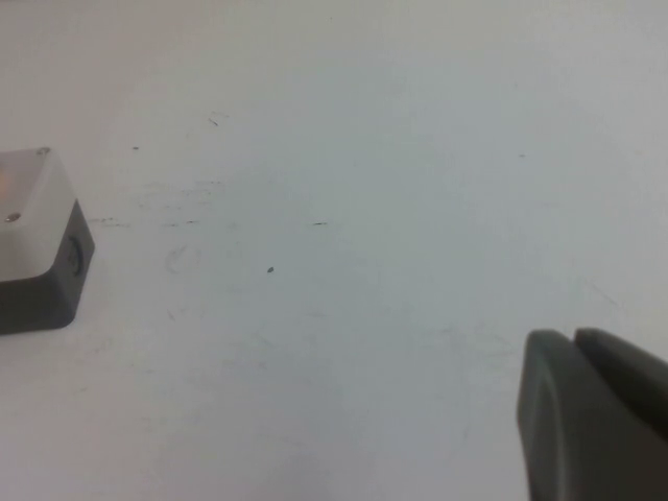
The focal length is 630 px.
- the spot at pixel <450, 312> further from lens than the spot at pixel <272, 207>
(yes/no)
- No.
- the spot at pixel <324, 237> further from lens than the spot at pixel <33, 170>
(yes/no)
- Yes.
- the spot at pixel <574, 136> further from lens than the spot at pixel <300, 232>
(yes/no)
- Yes.
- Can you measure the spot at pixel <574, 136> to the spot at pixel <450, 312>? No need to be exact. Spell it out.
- Nineteen centimetres.
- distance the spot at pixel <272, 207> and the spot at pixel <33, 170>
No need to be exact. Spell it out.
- Fourteen centimetres.
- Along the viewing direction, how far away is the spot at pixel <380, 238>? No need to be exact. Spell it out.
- Thirty-six centimetres.
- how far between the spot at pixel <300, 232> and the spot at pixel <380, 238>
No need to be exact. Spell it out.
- Five centimetres.
